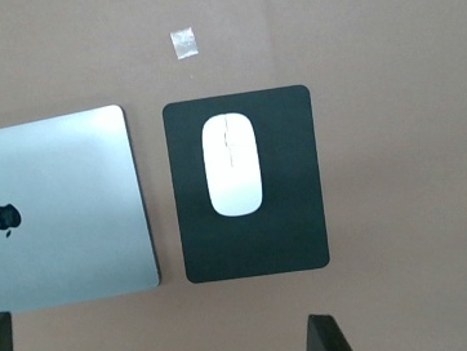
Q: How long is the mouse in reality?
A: Approximately 114 mm.
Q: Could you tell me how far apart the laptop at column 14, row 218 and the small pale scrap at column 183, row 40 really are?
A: I get 277 mm.
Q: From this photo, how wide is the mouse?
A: 58 mm
